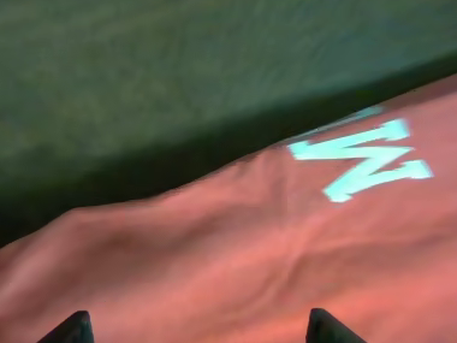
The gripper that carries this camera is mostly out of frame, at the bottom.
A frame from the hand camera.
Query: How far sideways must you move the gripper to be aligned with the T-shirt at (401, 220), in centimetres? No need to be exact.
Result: right: 8
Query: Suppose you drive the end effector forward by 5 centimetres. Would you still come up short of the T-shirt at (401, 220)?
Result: yes
